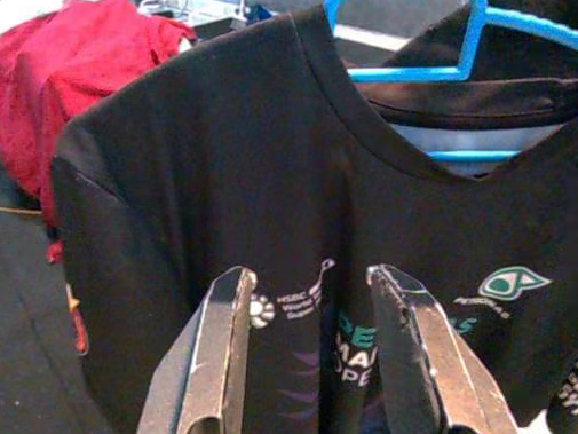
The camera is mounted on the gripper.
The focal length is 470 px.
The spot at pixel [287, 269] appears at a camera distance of 29.2 centimetres.
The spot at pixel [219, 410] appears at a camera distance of 6.9 centimetres.
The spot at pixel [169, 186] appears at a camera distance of 25.3 centimetres.
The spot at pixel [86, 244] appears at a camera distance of 25.3 centimetres.
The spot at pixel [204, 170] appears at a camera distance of 25.3 centimetres.
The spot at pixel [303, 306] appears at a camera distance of 31.1 centimetres.
